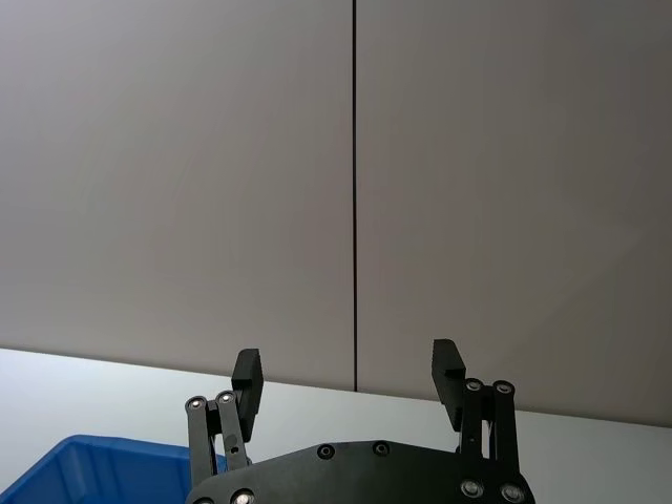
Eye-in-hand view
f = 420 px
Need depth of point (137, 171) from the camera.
That's 57.7 cm.
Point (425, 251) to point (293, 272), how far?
Roughly 18.0 cm in a straight line.
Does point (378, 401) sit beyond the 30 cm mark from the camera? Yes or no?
yes
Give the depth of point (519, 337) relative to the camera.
It's 52.0 cm away.
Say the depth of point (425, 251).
It's 51.6 cm away.
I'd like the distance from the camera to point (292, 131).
51.0 cm.
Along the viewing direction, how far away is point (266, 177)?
Around 53.6 cm.
